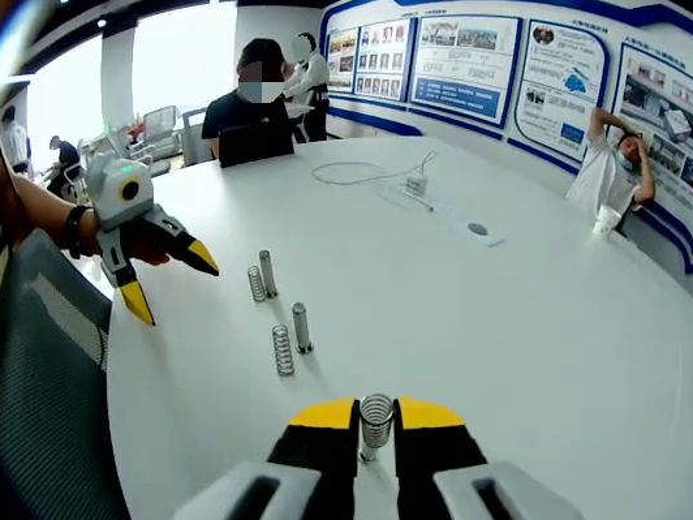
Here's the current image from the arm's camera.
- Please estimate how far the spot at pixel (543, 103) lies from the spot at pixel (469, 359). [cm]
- Roughly 215 centimeters.
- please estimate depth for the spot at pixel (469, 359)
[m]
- It's about 0.24 meters away.
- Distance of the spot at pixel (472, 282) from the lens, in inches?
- 13 inches, roughly.
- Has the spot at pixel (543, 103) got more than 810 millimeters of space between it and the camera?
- yes
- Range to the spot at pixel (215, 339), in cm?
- 25 centimeters or so.
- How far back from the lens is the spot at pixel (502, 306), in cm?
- Close to 30 centimeters.
